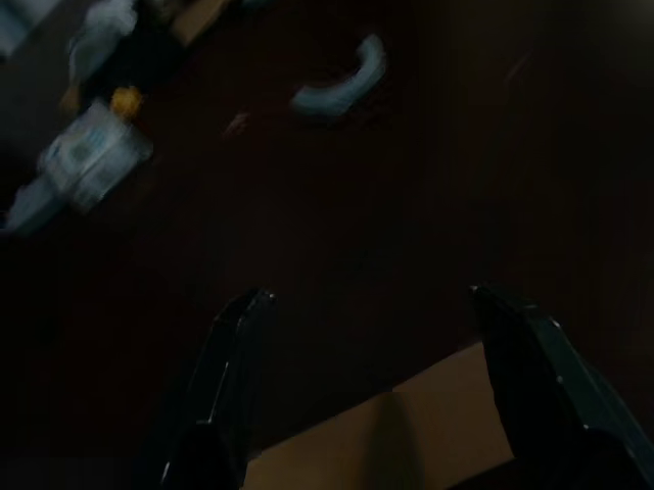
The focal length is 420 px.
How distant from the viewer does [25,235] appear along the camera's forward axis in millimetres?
317

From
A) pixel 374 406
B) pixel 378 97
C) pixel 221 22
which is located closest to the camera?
pixel 374 406

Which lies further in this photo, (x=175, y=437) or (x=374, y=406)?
(x=374, y=406)

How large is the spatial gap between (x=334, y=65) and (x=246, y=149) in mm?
82

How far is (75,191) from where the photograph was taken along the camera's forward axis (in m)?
0.293

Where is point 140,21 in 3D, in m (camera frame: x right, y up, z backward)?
(-0.158, 0.185, -0.341)

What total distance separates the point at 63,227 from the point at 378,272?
252 mm

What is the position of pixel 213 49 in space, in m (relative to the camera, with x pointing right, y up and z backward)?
(-0.103, 0.172, -0.363)

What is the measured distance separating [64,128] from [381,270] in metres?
0.361

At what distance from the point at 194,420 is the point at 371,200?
0.515 ft

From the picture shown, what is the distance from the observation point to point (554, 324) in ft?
0.258

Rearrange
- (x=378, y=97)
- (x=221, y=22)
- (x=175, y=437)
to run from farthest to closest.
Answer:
(x=221, y=22) > (x=378, y=97) > (x=175, y=437)

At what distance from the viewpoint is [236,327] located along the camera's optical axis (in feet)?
0.271

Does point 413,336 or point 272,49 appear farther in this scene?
point 272,49

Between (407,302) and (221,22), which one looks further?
(221,22)

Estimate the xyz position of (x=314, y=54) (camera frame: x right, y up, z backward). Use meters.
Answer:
(-0.012, 0.135, -0.295)

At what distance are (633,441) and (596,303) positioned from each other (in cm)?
9.7

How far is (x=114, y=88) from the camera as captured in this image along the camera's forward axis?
1.143ft

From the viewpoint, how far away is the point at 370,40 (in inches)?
10.37

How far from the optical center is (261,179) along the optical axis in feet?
0.817

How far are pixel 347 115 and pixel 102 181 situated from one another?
0.609ft

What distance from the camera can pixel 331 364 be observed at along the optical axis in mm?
166

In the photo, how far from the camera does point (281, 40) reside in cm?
32.3
